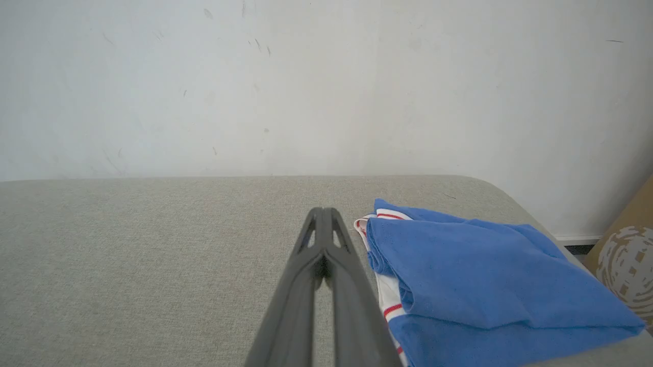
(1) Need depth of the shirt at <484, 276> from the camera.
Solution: 22.5 centimeters
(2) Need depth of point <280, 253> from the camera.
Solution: 27.3 centimeters
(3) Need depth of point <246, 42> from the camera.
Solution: 44.5 centimeters
